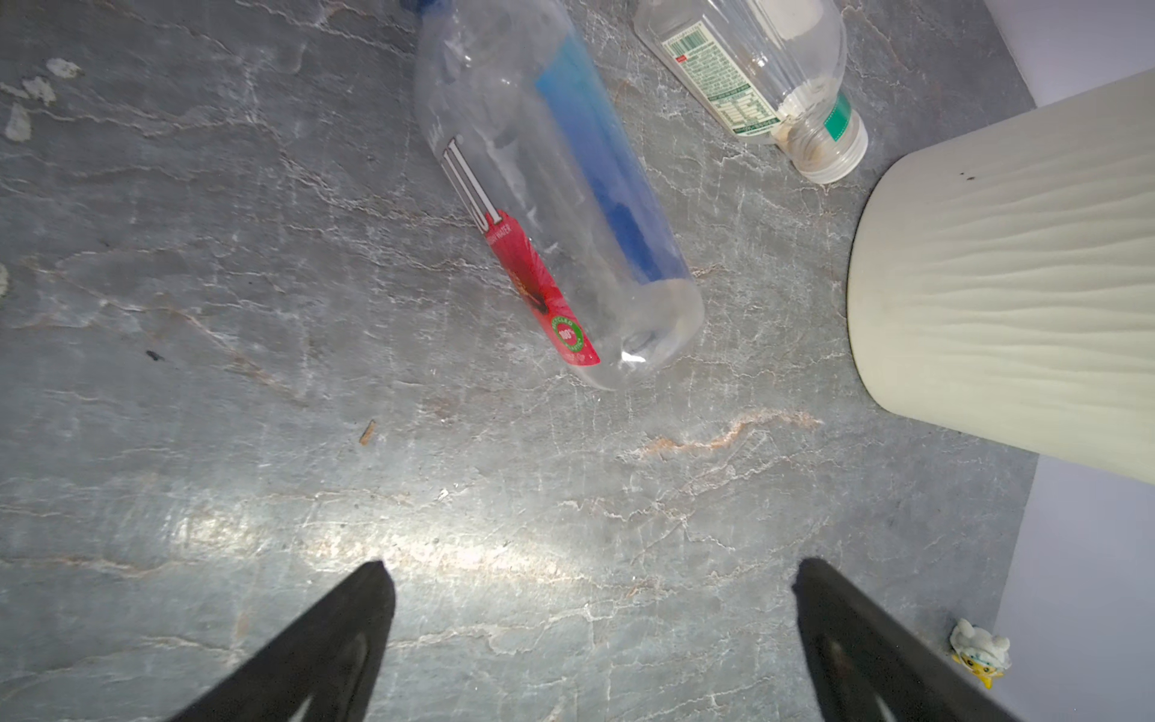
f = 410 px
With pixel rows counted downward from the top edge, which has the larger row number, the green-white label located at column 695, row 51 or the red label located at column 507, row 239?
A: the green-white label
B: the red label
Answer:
B
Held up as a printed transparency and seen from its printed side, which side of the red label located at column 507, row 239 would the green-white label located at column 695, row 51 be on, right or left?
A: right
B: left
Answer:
A
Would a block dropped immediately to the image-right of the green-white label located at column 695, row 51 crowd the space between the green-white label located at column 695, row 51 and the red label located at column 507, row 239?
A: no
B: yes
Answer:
A
